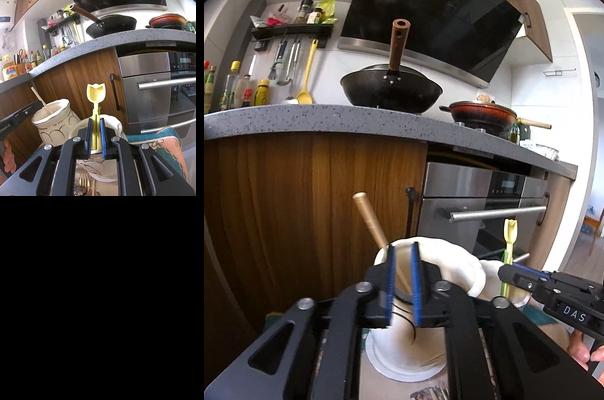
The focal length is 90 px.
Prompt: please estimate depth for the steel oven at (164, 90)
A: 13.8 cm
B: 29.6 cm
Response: B

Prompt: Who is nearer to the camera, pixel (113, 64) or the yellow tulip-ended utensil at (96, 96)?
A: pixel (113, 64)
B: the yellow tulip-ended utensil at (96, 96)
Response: B

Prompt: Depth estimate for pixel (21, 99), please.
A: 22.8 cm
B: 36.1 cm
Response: B

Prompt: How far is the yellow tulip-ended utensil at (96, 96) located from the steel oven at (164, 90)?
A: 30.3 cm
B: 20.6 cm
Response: A

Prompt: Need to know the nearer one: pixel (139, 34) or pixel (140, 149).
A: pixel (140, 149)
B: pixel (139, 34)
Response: A

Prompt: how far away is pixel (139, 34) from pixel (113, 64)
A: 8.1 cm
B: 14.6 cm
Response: B

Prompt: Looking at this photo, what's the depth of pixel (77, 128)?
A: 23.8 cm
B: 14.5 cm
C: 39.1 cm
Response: B

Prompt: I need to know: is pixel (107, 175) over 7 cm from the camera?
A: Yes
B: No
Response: A

